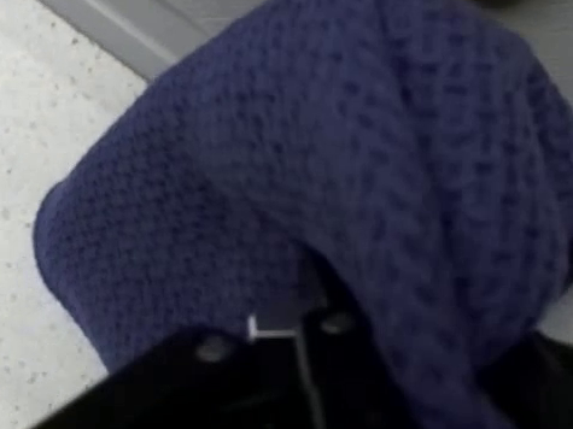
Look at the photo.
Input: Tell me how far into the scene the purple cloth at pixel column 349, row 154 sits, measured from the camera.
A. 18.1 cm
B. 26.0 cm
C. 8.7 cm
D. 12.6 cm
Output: D. 12.6 cm
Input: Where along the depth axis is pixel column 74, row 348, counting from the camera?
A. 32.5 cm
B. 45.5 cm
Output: A. 32.5 cm
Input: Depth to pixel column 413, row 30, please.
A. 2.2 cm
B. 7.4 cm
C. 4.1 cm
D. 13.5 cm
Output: D. 13.5 cm
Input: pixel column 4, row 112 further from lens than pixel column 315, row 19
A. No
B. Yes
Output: B. Yes
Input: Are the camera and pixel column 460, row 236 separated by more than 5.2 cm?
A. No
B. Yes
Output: B. Yes
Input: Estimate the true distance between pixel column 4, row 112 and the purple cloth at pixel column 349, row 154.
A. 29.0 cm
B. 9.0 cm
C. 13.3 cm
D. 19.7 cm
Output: D. 19.7 cm
